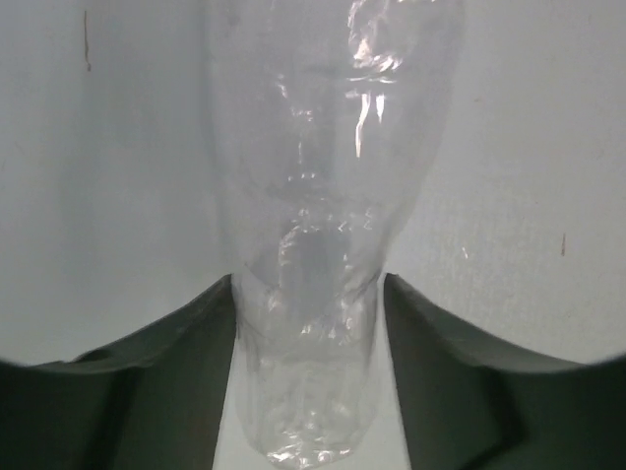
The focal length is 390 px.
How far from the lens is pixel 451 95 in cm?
17.3

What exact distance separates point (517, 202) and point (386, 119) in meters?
0.07

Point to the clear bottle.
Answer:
(313,175)

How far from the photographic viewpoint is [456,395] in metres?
0.07

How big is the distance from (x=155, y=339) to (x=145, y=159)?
118mm

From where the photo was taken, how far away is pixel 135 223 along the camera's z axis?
7.27 inches

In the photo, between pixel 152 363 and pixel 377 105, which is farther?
pixel 377 105

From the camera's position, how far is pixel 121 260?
0.19 meters

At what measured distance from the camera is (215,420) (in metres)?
0.11

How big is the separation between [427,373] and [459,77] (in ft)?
0.45

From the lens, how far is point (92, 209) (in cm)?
18.4

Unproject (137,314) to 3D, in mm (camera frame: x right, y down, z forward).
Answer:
(-88, 40, 192)

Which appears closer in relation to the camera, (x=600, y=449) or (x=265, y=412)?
(x=600, y=449)

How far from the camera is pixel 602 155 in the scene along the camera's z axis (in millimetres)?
175

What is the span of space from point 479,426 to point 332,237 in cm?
12.5

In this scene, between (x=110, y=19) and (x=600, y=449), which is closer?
(x=600, y=449)

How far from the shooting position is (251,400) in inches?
7.76

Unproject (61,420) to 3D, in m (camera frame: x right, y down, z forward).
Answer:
(-0.033, 0.024, 0.050)
